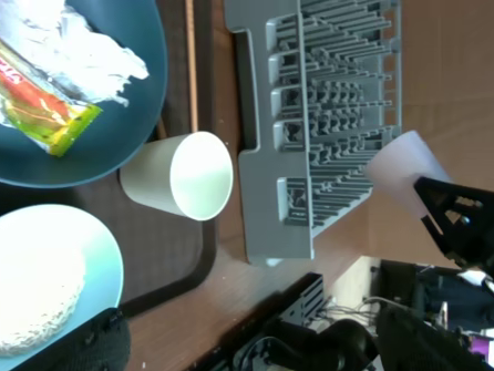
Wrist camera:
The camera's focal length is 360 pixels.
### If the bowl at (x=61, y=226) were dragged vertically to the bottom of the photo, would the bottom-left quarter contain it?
Yes

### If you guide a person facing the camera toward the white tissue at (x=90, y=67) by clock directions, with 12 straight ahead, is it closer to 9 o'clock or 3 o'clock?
3 o'clock

